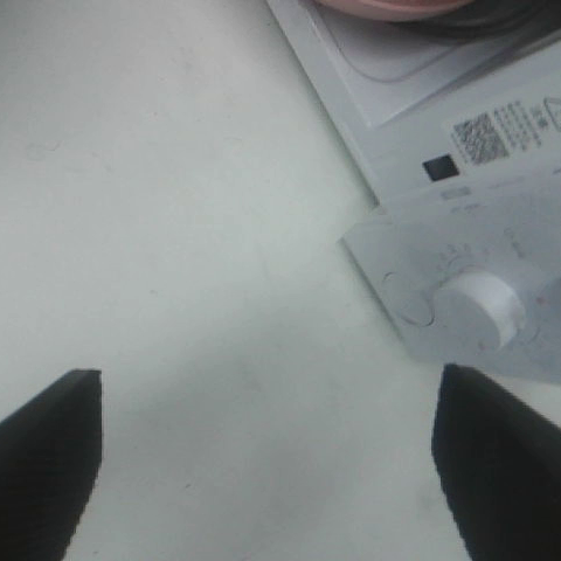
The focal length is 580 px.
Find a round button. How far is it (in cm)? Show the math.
Location: (482, 314)
Endpoints: (452, 280), (508, 343)
Span in the image = sqrt((508 - 452)^2 + (343 - 280)^2) = 84 px
Real span ≈ 3.9 cm
Depth = focal length * real span / span in the image = 580 * 3.9 / 84 = 26.9 cm
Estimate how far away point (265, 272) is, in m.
0.33
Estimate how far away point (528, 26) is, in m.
0.35
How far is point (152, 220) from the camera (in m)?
0.31
